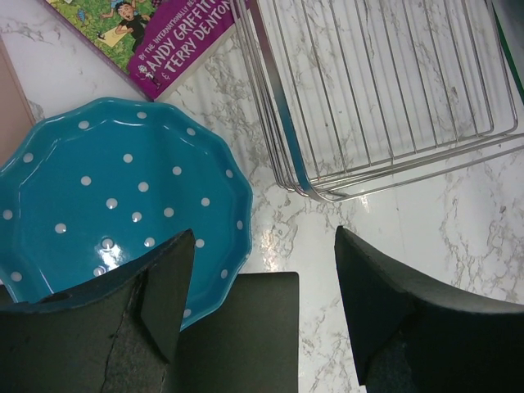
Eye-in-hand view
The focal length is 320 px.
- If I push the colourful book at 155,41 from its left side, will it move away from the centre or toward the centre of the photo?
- toward the centre
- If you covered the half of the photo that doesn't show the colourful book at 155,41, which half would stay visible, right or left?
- left
